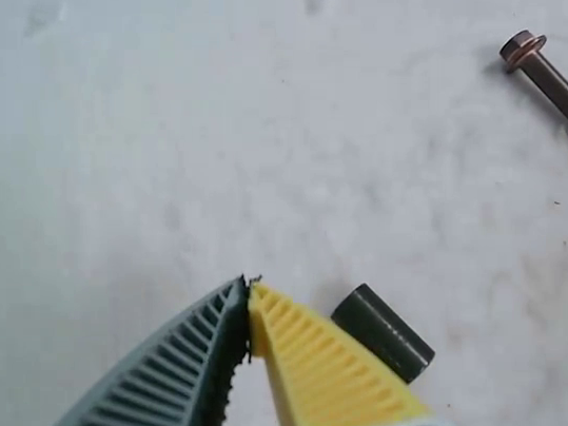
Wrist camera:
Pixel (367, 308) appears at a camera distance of 7 inches.
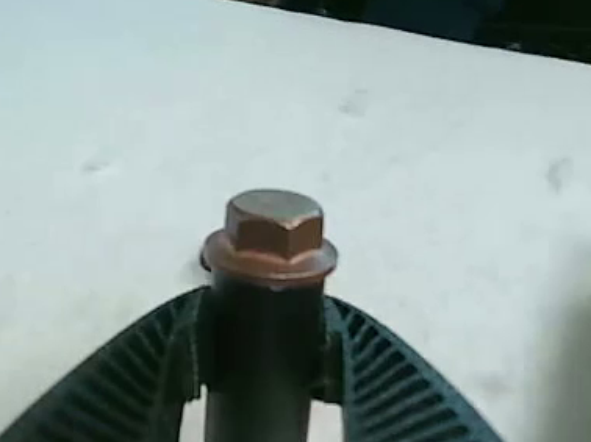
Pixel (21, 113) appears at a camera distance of 15 inches.
